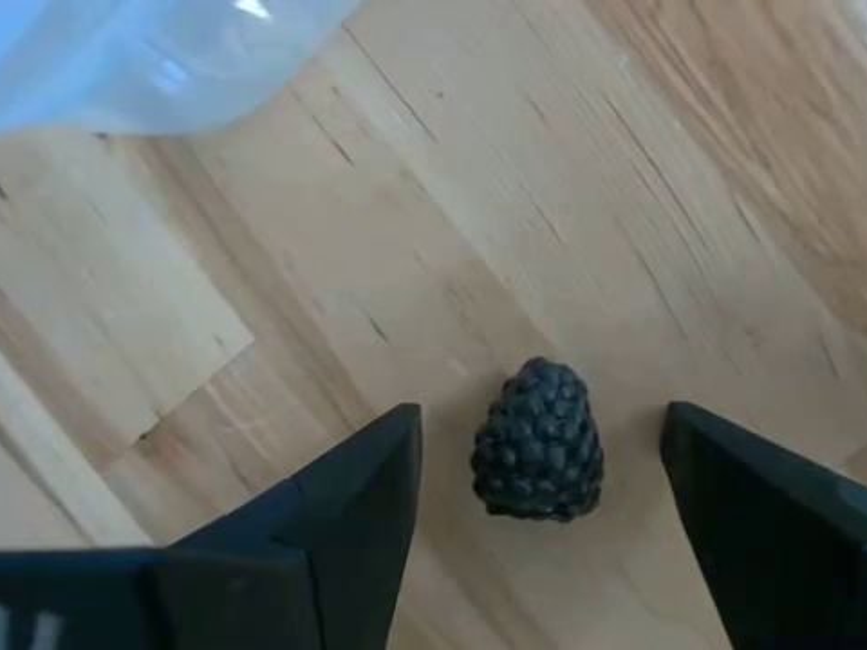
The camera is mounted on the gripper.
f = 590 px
> Looking at the picture, what's the actual width of the dark blackberry? Roughly is fine.
21 millimetres
> Depth estimate for the dark blackberry, please. Roughly is fine.
95 millimetres
